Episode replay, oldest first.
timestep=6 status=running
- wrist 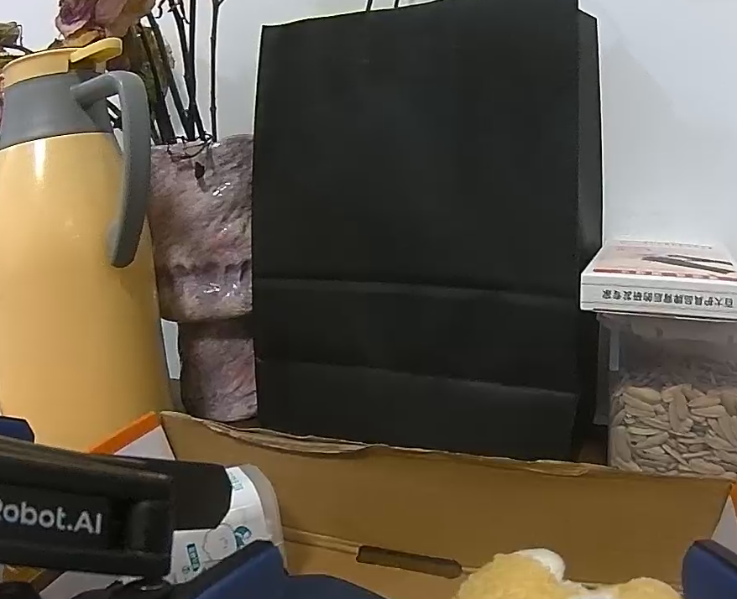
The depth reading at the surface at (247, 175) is 498 mm.
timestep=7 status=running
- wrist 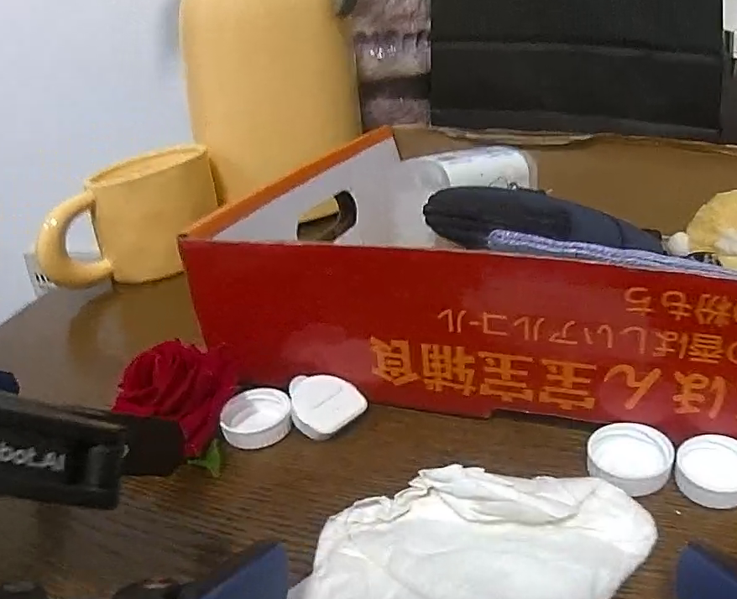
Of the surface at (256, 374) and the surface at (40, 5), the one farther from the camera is the surface at (40, 5).
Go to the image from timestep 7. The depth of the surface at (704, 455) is 184 mm.
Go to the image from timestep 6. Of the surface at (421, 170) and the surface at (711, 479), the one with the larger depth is the surface at (421, 170).
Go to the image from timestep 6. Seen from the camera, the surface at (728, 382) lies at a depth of 332 mm.
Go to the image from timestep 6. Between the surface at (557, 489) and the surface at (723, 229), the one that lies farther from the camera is the surface at (723, 229).
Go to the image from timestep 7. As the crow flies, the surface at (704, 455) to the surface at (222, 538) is 166 mm.
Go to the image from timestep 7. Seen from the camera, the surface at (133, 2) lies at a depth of 813 mm.
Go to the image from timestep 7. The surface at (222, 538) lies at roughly 197 mm from the camera.
